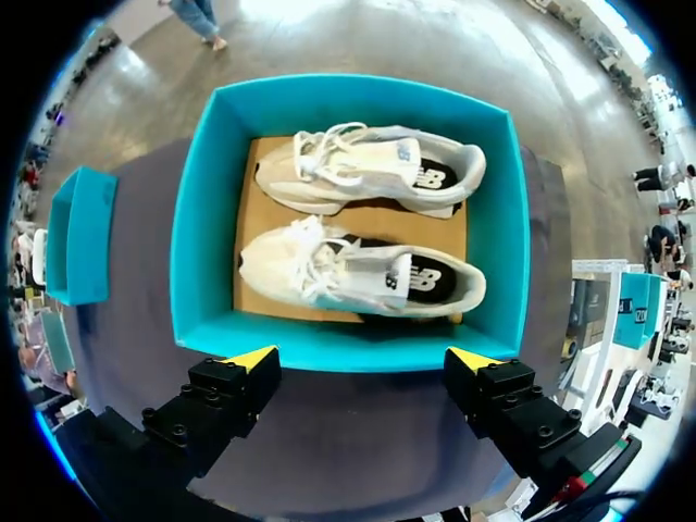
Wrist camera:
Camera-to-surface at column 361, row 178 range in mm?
roughly 220 mm

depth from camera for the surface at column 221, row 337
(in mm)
roughly 200 mm

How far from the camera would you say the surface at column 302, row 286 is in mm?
roughly 223 mm

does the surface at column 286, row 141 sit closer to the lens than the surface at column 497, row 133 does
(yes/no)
no

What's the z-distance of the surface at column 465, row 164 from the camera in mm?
roughly 231 mm

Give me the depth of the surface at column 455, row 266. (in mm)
roughly 239 mm

